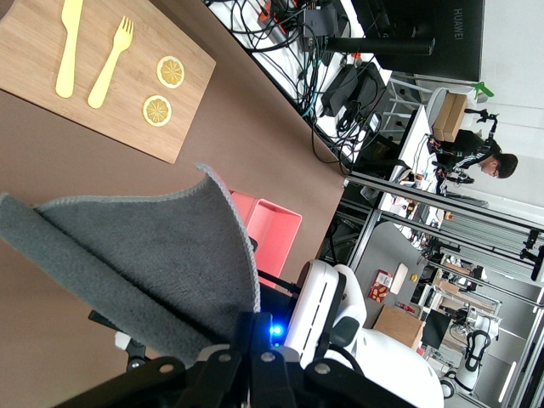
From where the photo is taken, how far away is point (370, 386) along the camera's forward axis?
0.330ft

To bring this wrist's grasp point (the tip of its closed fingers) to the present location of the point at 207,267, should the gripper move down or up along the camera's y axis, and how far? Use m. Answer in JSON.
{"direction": "up", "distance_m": 0.030}

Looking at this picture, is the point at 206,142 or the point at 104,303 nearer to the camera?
the point at 104,303

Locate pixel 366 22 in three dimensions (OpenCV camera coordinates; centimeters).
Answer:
(27.2, -54.7, 96.5)

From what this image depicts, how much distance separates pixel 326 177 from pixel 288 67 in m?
0.496

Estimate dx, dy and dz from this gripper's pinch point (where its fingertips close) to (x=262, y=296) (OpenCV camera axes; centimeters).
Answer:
(-0.3, 3.2, 18.8)

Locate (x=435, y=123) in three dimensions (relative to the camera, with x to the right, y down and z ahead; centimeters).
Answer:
(118.8, -62.0, 241.8)

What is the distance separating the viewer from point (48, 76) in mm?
498

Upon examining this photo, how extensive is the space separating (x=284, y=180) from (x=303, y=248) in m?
0.376

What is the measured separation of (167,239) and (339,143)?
1188mm

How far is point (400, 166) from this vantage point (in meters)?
2.044

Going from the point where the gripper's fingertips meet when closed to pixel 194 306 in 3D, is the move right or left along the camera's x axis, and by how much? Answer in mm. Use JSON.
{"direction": "left", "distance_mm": 33}

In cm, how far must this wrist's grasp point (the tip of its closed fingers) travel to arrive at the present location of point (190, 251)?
5.4

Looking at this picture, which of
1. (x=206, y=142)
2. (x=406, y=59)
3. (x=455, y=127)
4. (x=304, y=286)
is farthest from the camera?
(x=455, y=127)

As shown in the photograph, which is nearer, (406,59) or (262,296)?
(262,296)

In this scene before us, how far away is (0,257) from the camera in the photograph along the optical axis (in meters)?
0.524

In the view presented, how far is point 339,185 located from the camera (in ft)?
4.655

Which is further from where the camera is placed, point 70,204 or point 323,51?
point 323,51

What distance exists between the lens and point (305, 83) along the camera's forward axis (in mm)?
1000

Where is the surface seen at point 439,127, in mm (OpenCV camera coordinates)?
(1202, -583, 2394)

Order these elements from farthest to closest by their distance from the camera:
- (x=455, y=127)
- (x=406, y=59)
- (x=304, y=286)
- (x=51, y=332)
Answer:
(x=455, y=127) → (x=406, y=59) → (x=51, y=332) → (x=304, y=286)

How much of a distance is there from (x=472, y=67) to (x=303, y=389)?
111.2 cm

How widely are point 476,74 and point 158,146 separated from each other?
0.922 metres

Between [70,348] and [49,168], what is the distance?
0.378m

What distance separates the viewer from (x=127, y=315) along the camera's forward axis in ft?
0.568

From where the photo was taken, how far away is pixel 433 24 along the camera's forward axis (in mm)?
859

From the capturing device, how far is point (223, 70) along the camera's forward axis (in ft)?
2.473
